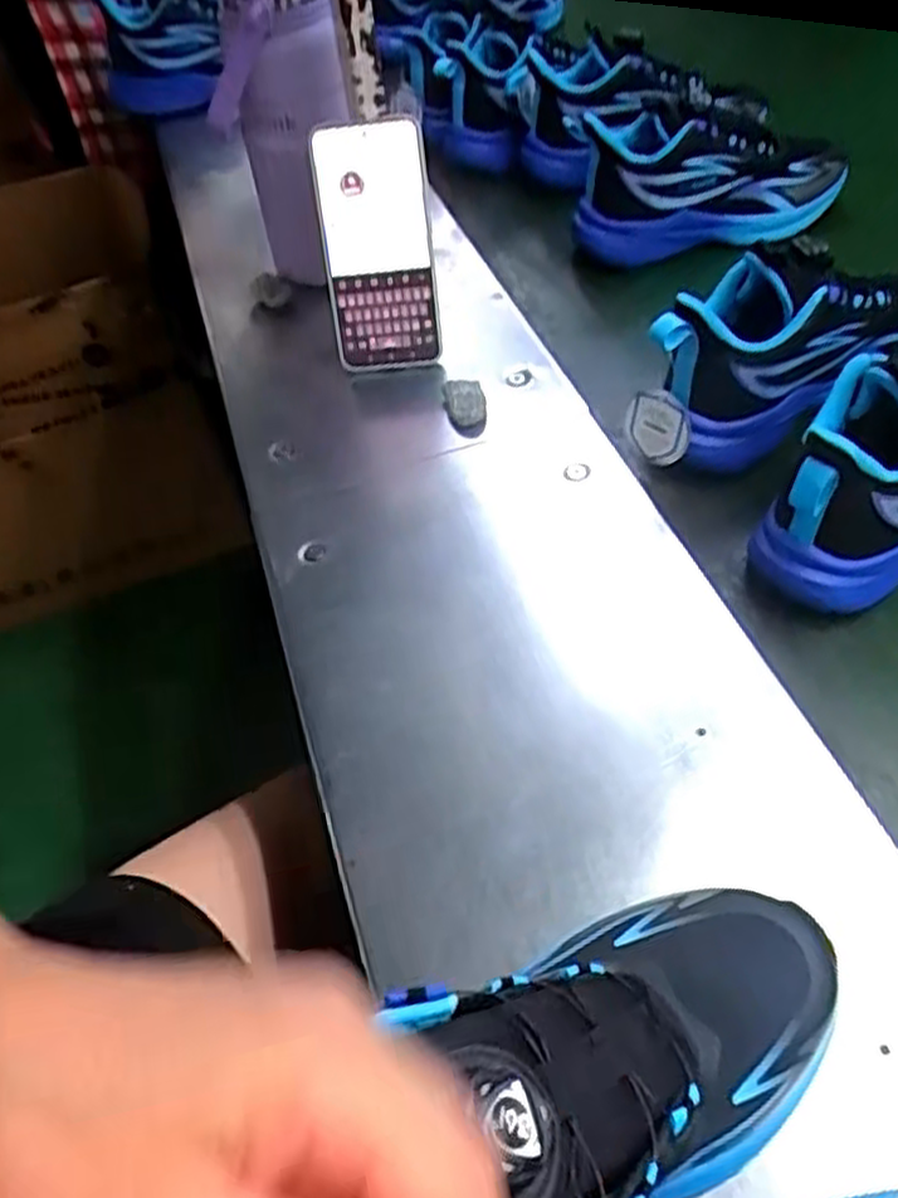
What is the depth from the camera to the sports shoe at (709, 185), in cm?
73.1
